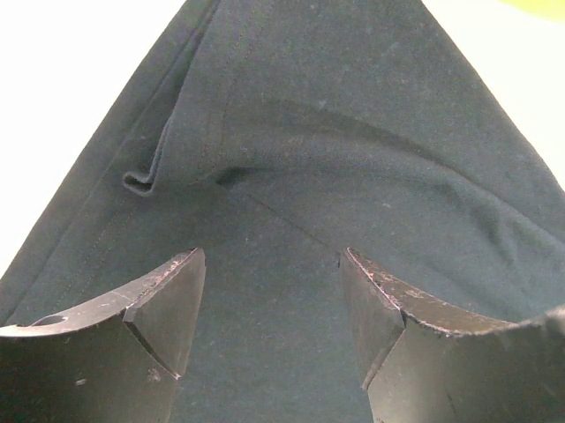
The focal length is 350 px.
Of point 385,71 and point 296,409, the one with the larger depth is point 296,409.
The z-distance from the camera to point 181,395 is 22.0 cm.
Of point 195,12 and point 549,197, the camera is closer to point 195,12.
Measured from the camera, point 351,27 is 18.2 cm away.
